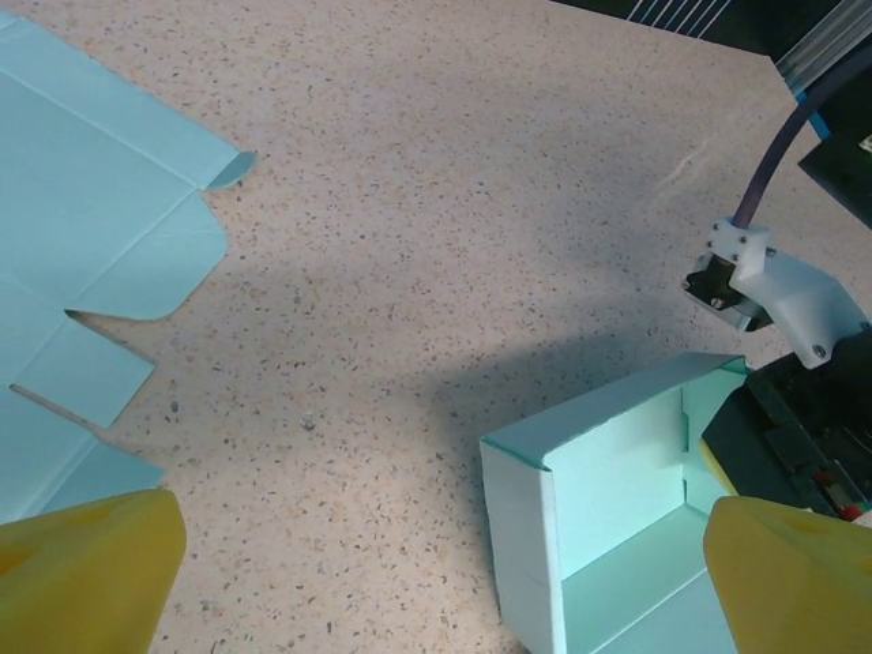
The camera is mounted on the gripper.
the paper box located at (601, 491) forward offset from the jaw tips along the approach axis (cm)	15.5
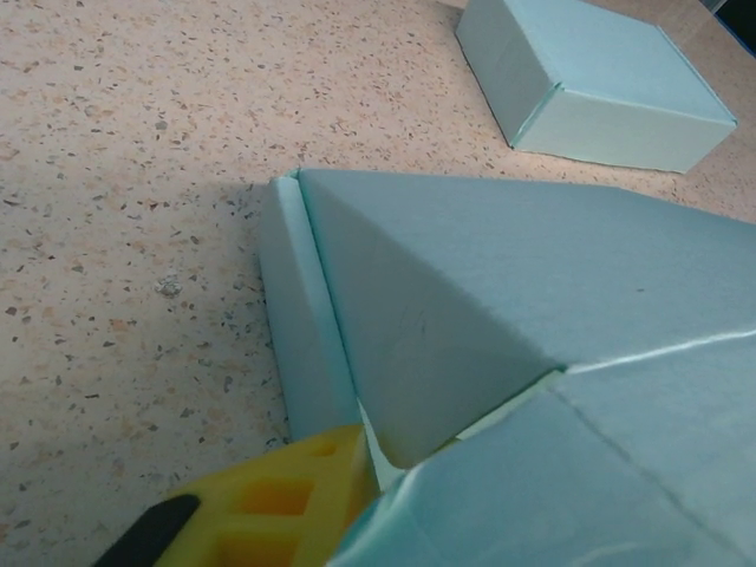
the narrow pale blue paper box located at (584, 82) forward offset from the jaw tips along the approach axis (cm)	18.9
